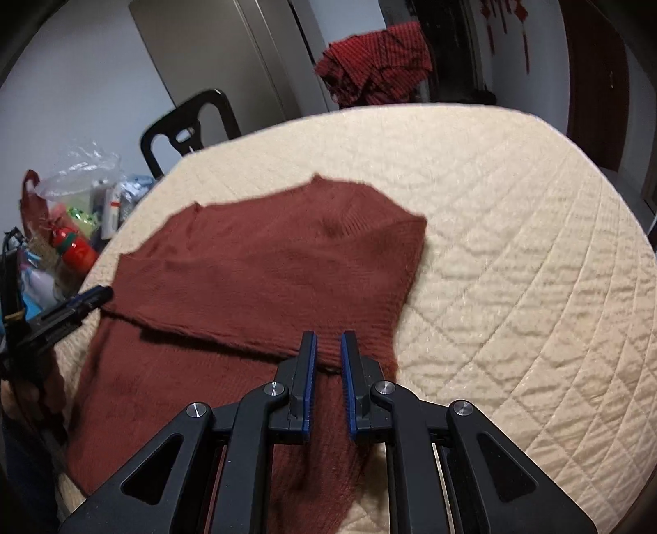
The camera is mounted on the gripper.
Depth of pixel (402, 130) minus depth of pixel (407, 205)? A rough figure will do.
11 cm
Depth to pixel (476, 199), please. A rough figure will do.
19 cm
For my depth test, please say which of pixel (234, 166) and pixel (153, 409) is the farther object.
Pixel (234, 166)
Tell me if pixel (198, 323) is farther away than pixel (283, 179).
No
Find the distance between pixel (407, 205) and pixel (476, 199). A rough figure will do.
7 cm
